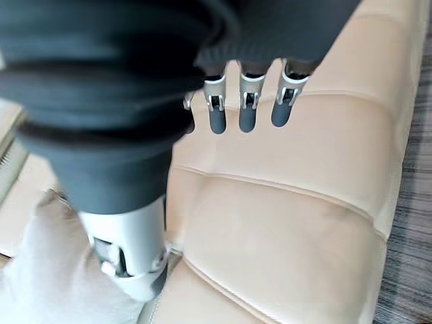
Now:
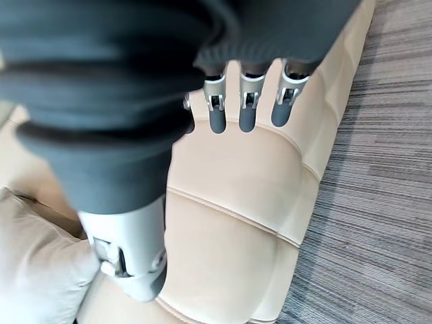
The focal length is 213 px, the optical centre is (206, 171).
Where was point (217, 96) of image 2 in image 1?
on the gripper
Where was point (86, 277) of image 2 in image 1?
hidden
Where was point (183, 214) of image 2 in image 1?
[259, 205]
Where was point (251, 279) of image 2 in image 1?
[360, 280]
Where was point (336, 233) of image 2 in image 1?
[424, 225]
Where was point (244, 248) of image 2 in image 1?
[349, 240]
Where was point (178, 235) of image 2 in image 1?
[257, 229]
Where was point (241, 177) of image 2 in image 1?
[332, 156]
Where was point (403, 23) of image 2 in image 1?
out of view
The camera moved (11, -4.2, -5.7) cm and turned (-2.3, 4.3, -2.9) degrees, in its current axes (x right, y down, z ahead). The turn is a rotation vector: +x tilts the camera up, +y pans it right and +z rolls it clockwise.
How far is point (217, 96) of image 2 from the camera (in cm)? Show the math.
Same point in image 1: it moves with the camera, so can't triangulate
Estimated depth ~ 13.8 cm
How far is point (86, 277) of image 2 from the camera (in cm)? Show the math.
Same point in image 1: hidden, so can't triangulate
Estimated depth ~ 48.3 cm
